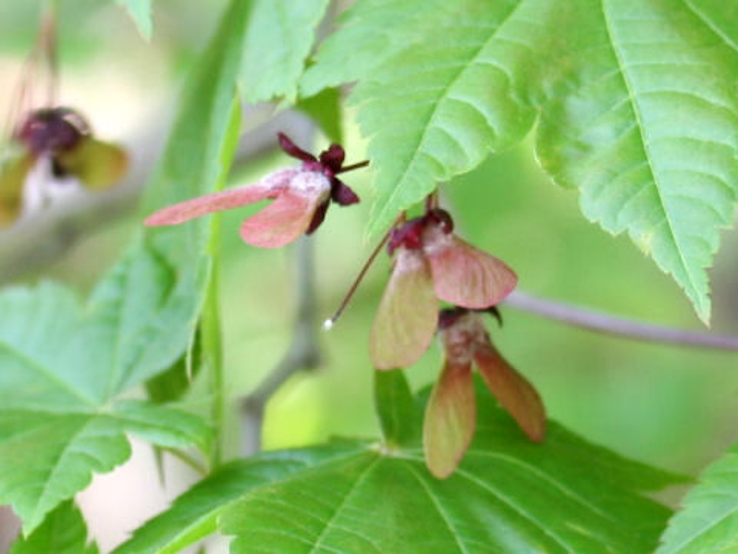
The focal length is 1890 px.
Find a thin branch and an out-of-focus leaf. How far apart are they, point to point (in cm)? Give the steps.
Thin branch: pixel (294, 353), depth ≈ 29.6 cm
Out-of-focus leaf: pixel (395, 408), depth ≈ 22.0 cm
Difference across the image ≈ 1.5 cm
Depth difference = 29.6 - 22.0 = 7.6 cm
Total distance = √(difference across the image² + depth difference²) = √(1.5² + 7.6²) = 7.7 cm
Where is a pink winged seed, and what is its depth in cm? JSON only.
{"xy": [223, 200], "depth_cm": 19.2}
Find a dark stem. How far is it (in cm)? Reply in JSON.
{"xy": [355, 283], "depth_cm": 19.4}
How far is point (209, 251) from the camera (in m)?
0.202
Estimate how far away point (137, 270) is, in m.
0.243
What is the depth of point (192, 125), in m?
0.231
